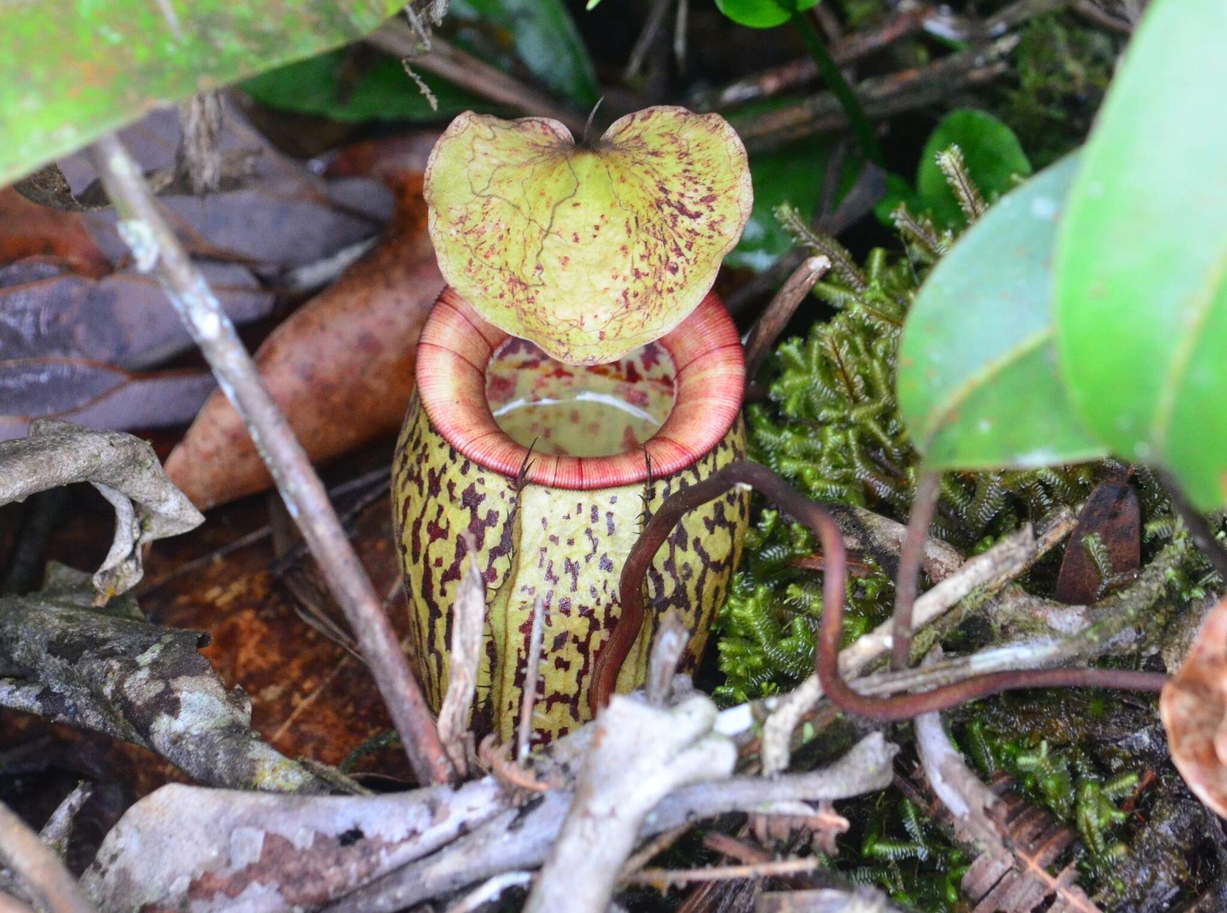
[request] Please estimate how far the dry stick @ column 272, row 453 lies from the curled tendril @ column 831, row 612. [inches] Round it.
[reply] about 4 inches
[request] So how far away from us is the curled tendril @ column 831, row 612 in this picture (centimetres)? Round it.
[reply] about 28 centimetres
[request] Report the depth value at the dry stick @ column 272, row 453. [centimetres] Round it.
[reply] about 28 centimetres
